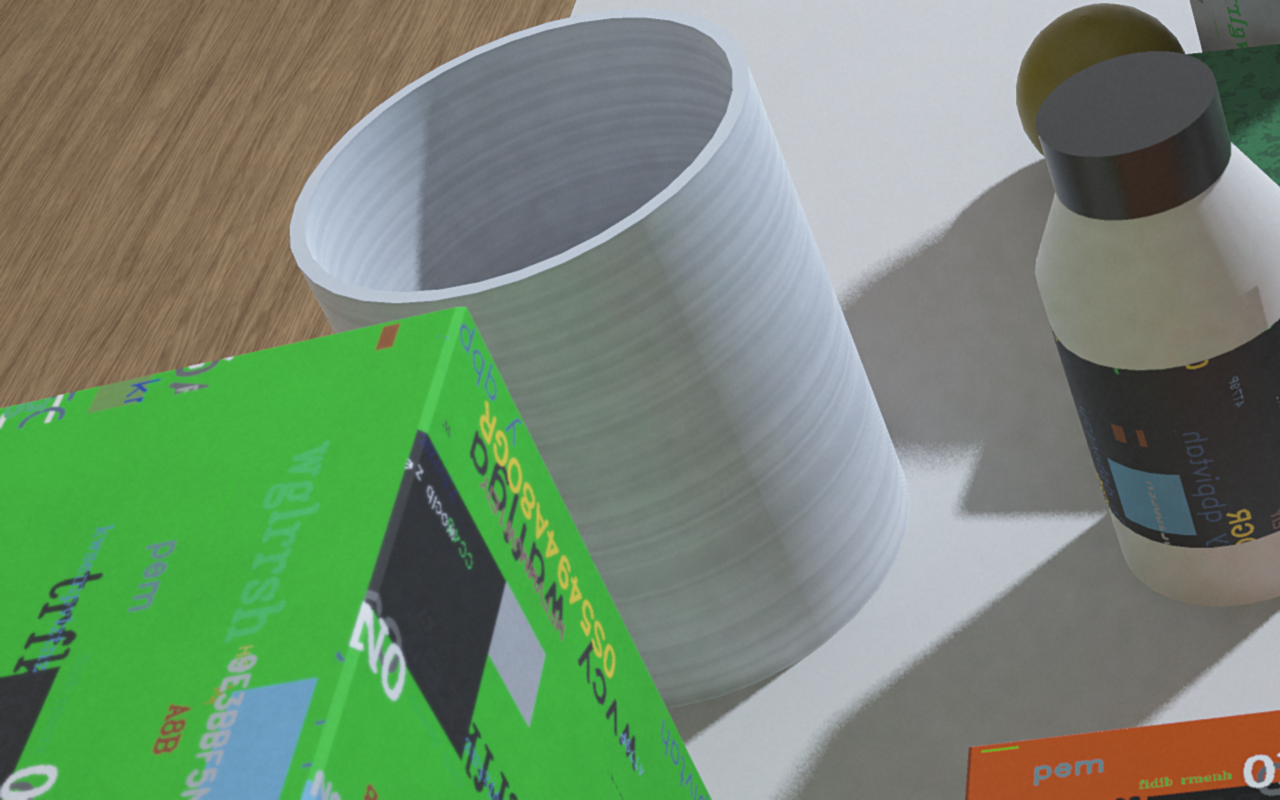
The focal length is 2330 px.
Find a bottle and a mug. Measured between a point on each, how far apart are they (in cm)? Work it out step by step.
Bottle: pixel (1168, 321), depth ≈ 38.6 cm
Mug: pixel (637, 328), depth ≈ 40.5 cm
Gap in the image plane ≈ 8.8 cm
Depth gap = 40.5 - 38.6 = 1.9 cm
Total distance = √(gap in the image plane² + depth gap²) = √(8.8² + 1.9²) = 9.0 cm
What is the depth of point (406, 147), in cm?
46.8
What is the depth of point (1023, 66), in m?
0.530
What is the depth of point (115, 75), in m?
2.725
